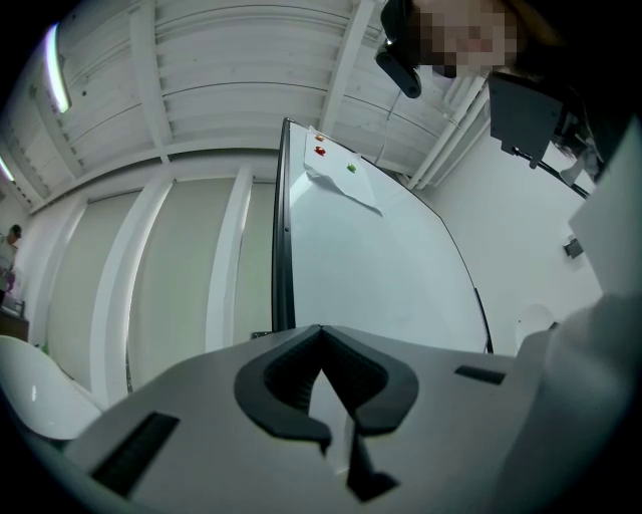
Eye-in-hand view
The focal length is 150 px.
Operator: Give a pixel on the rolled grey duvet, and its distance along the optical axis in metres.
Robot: Rolled grey duvet not visible
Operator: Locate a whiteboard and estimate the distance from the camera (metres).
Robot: (380, 261), 0.262 meters
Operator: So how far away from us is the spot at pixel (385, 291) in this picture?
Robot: About 0.232 meters
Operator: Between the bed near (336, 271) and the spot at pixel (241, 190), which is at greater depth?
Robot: Not in view
